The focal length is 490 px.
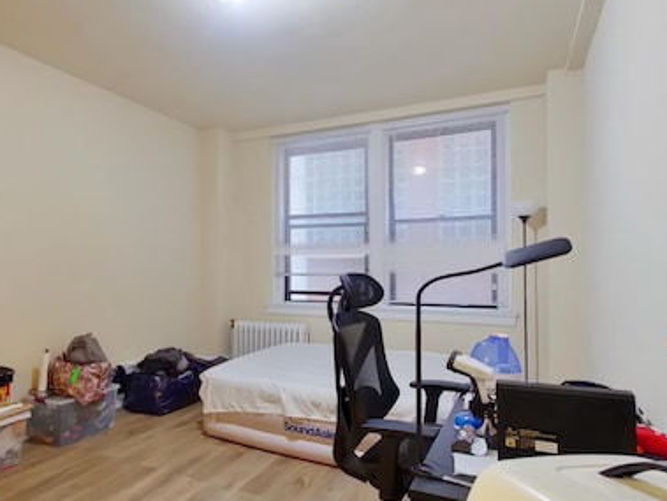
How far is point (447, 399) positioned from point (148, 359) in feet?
7.85

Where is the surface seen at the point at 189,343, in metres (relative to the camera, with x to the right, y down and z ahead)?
(-1.51, 0.96, 4.82)

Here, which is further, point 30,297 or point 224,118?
point 224,118

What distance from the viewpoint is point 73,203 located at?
11.5ft

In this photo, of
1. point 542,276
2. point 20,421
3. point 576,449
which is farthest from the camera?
point 542,276

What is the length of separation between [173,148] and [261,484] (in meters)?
3.25

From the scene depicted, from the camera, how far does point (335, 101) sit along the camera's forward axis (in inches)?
172

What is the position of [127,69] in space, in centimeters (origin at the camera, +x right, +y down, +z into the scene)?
(-154, -134, 345)

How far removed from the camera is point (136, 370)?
3.93m

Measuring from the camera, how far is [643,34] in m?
2.06

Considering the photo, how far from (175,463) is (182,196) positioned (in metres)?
2.69

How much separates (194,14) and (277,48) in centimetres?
65

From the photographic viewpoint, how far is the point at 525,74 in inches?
158

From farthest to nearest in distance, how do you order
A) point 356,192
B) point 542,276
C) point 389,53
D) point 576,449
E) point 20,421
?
point 356,192 → point 542,276 → point 389,53 → point 20,421 → point 576,449

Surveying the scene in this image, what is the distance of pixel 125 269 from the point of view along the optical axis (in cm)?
401

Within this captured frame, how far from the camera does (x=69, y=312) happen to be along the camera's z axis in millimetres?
3452

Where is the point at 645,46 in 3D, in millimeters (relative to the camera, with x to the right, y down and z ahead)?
(1110, -746, 2027)

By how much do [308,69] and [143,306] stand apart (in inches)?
96.6

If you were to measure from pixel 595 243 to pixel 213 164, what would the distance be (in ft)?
11.3

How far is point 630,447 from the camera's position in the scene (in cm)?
120

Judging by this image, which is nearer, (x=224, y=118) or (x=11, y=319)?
(x=11, y=319)

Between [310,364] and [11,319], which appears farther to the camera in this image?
[310,364]

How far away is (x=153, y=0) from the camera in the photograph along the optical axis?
8.45 ft
